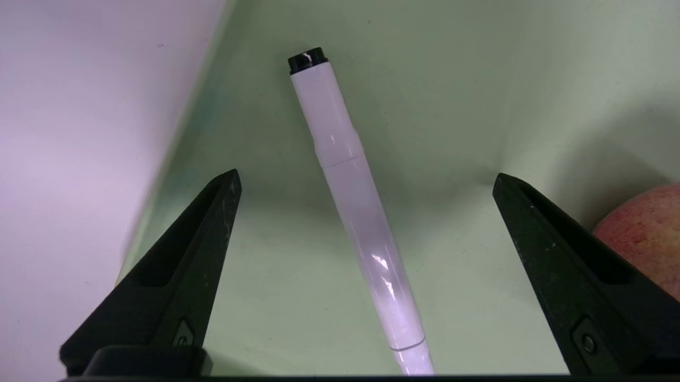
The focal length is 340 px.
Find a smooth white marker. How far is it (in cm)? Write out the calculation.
Position in the image: (366, 228)
Edge pixels: (343, 222), (382, 207)
Apparent size = √((382 - 343)² + (222 - 207)²) = 42 px
Actual size ≈ 1.6 cm
Distance from the camera = focal length · actual size / apparent size = 340 · 1.6 / 42 = 13.0 cm
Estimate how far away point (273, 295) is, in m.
0.144
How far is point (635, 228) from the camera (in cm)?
10.7
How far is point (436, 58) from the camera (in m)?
0.116
